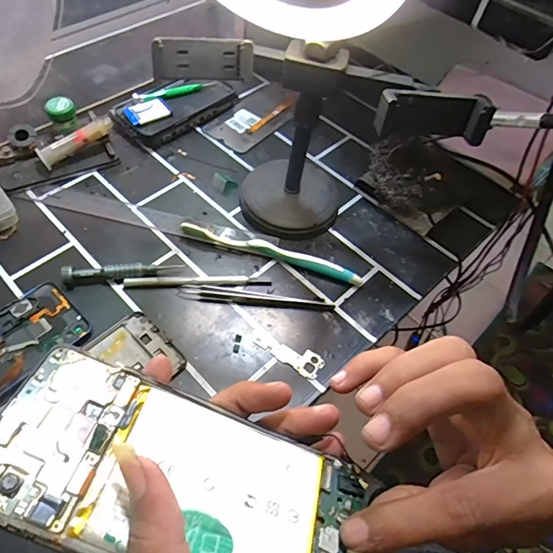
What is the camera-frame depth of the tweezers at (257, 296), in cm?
41.7
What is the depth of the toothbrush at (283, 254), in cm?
44.2
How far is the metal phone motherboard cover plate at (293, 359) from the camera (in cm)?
38.7
